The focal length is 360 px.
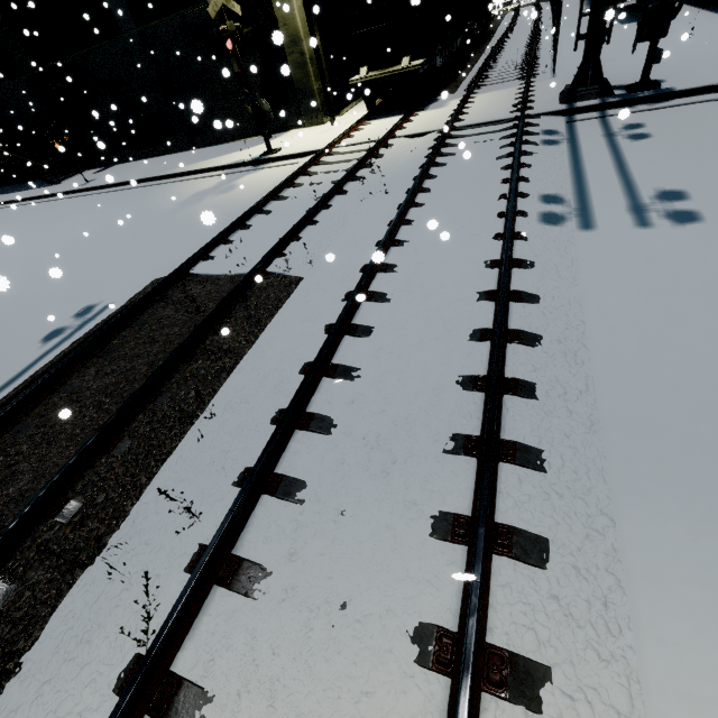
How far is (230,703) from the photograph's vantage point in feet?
7.89

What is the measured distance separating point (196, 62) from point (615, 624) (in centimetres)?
2301

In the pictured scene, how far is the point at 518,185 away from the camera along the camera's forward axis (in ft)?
23.9

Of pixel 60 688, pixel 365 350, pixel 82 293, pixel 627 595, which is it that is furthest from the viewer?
pixel 82 293

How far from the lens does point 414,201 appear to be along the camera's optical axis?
770 centimetres

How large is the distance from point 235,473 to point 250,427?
0.59 m

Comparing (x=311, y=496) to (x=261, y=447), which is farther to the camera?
(x=261, y=447)

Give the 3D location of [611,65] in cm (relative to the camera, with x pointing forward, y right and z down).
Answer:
(1252, 882, -1023)

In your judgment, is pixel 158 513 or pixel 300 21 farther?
pixel 300 21

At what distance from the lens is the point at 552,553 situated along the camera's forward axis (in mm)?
2666

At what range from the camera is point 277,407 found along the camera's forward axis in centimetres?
428

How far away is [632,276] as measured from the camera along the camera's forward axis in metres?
4.87

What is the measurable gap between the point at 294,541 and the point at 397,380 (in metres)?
1.99

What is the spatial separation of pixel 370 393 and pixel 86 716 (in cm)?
337

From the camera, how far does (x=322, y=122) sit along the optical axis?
16.5 m

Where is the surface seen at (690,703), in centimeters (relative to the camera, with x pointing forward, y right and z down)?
(210, 194, 202)

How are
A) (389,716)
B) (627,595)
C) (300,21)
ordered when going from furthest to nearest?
(300,21) > (627,595) > (389,716)

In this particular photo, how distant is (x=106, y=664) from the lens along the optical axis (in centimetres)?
272

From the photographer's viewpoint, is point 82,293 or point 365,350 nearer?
point 365,350

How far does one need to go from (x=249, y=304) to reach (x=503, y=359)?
441cm

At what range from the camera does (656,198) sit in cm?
617

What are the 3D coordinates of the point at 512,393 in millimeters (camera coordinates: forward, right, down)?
(3674, 1567, 350)

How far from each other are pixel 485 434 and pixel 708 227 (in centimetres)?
522
